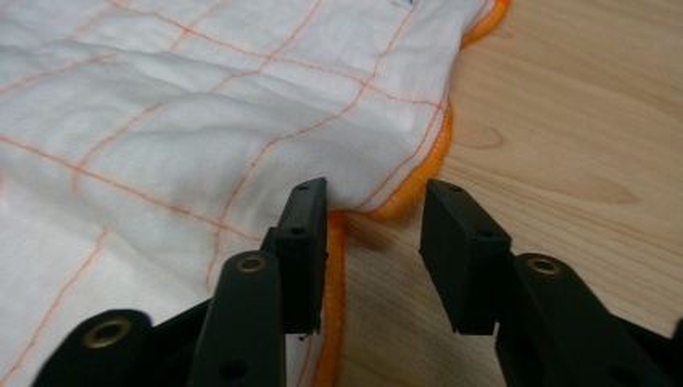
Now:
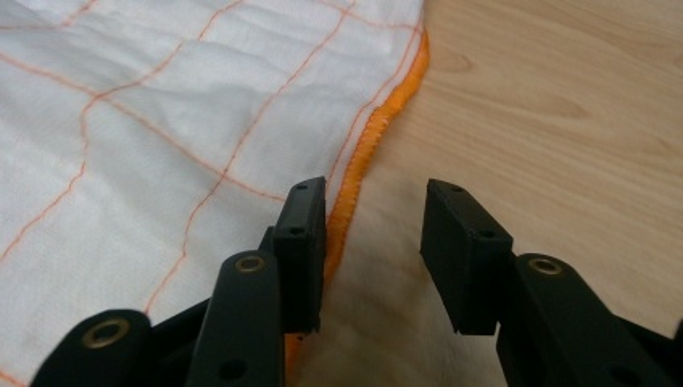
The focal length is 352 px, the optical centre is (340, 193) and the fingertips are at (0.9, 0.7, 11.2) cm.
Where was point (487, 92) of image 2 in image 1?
[520, 173]
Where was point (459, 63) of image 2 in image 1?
[489, 138]
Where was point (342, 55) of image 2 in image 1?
[359, 127]
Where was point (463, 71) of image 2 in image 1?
[493, 148]
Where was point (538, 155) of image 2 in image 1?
[579, 251]
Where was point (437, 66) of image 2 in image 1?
[463, 142]
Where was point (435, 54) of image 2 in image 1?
[462, 127]
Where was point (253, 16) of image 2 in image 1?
[268, 83]
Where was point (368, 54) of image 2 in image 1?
[387, 129]
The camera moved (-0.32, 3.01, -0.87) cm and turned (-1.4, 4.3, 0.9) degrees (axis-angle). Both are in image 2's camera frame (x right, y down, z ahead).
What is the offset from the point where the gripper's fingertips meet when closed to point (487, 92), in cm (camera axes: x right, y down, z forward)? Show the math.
Match in image 1: (520, 173)
Lens distortion: small
Without the rotation = (520, 173) rotated by (1.4, -4.3, -0.9) degrees = (488, 163)
Shift in y = 163 - 92 = 71 px
Pixels from centre = 163 - 193 = -30 px
Depth = (focal length * move down - pixels from centre * move ahead) / shift = (352 * 3.01 - (-30) * (-0.87)) / 71 = (1059.52 - 26.1) / 71 = 1033.42 / 71 = 14.6 cm
Right of the camera = (x - centre x) * depth / focal length = (487 - 340) * 14.6 / 352 = 6.1 cm
Down from the camera = (y - centre y) * depth / focal length = (92 - 193) * 14.6 / 352 = -4.2 cm
Offset = (right, down, depth) - fingertips = (6.1, -4.2, 14.6) - (0.9, 0.7, 11.2) = (5.2, -4.9, 3.4) cm
Between the fingers? no
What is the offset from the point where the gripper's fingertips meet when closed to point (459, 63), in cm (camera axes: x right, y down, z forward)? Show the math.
Match in image 1: (489, 138)
Lens distortion: small
Without the rotation = (489, 138) rotated by (1.4, -4.3, -0.9) degrees = (458, 129)
Shift in y = 129 - 63 = 66 px
Pixels from centre = 129 - 193 = -64 px
Depth = (focal length * move down - pixels from centre * move ahead) / shift = (352 * 3.01 - (-64) * (-0.87)) / 66 = (1059.52 - 55.68) / 66 = 1003.84 / 66 = 15.2 cm
Right of the camera = (x - centre x) * depth / focal length = (459 - 340) * 15.2 / 352 = 5.1 cm
Down from the camera = (y - centre y) * depth / focal length = (63 - 193) * 15.2 / 352 = -5.6 cm
Offset = (right, down, depth) - fingertips = (5.1, -5.6, 15.2) - (0.9, 0.7, 11.2) = (4.2, -6.3, 4.0) cm
Between the fingers? no
